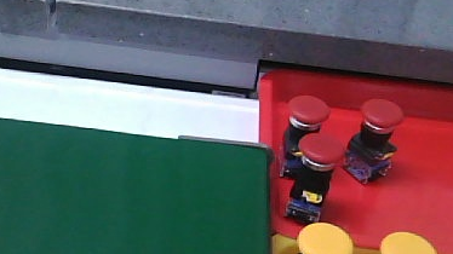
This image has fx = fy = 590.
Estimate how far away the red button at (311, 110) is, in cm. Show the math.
Actual size ≈ 3.5 cm
Opposite edges: (290, 110), (328, 110)
Size in the image = 328 − 290 = 38 px
Depth = focal length × actual size ÷ size in the image = 590 × 3.5 ÷ 38 = 54.3 cm
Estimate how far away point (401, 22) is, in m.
0.641
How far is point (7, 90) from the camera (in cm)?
64.9
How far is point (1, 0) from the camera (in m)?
0.617
